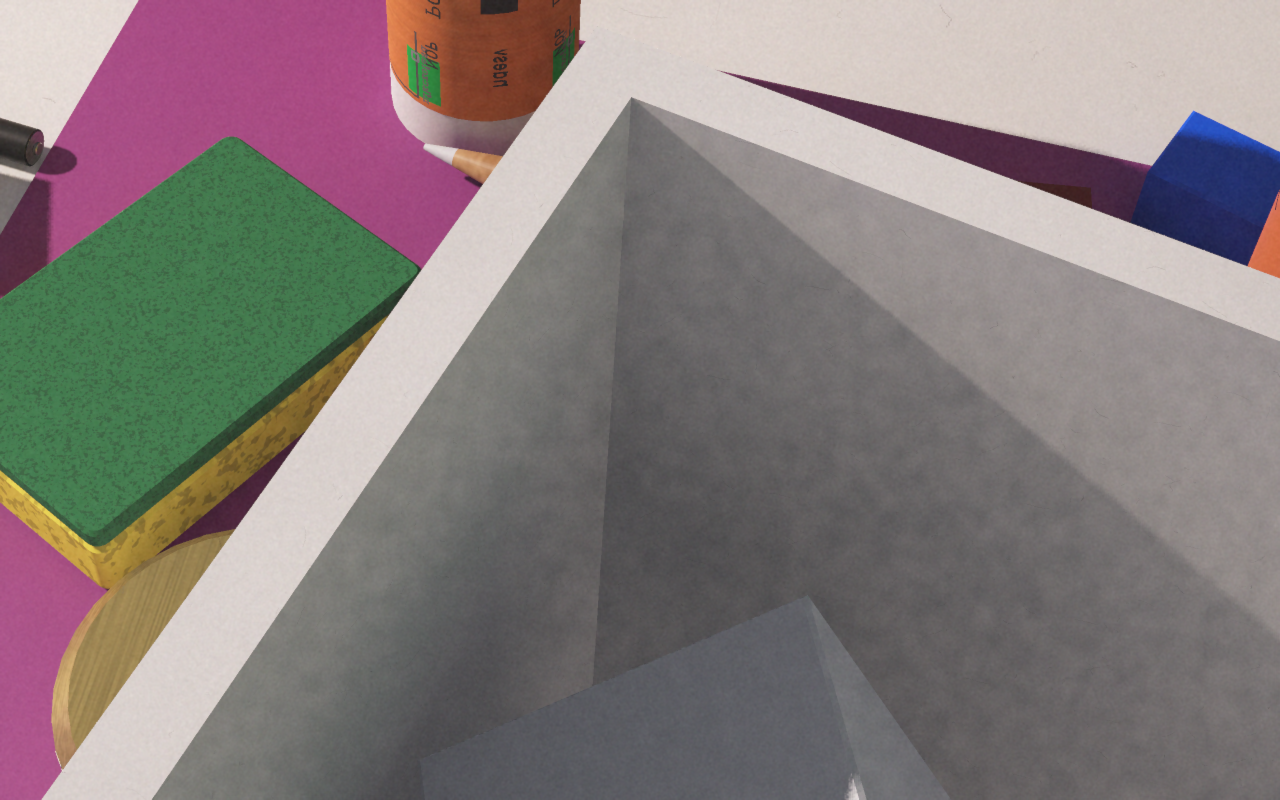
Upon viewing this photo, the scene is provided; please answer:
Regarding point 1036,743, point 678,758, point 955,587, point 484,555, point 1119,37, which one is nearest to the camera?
point 678,758

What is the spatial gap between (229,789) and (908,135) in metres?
0.393

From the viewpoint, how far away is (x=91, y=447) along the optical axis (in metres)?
0.510

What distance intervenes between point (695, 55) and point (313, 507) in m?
0.389

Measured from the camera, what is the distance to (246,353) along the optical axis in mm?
529

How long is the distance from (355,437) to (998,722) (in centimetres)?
16.4

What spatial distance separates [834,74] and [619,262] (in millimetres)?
306

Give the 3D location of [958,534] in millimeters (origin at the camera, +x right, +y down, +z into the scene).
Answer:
(52, 22, 358)

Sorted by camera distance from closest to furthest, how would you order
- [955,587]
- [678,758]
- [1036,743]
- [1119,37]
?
[678,758] < [955,587] < [1036,743] < [1119,37]

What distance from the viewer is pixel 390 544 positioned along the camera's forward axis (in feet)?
0.954

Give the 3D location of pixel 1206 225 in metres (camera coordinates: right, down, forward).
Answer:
(0.152, -0.047, 0.584)

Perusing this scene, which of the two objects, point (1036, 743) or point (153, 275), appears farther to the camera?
point (153, 275)

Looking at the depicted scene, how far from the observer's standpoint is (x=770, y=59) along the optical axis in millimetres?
638

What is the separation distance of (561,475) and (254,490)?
0.192 m

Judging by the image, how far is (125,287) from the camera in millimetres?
540

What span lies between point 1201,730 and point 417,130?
1.030 ft

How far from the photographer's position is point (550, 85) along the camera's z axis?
594 millimetres

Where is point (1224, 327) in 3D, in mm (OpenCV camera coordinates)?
(80, -10, 297)

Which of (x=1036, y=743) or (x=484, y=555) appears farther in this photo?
(x=1036, y=743)

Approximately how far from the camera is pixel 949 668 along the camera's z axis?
38.9 centimetres

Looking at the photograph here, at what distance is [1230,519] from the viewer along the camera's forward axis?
325mm

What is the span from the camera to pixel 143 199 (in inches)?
21.94
